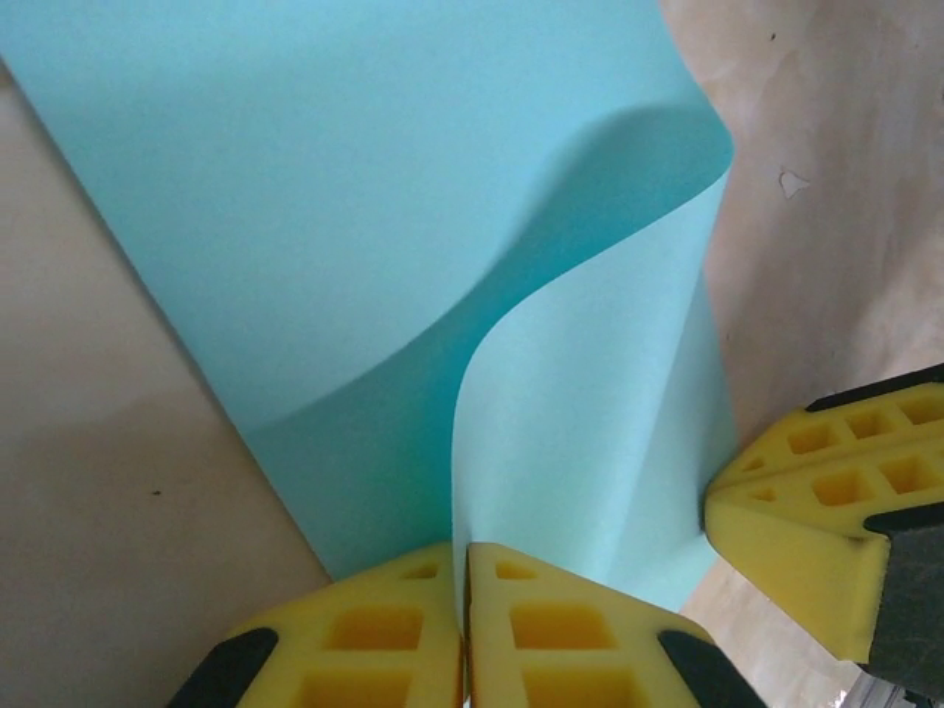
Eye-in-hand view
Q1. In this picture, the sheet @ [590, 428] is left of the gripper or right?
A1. right

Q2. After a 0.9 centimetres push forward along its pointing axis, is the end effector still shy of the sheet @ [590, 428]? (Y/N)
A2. Y

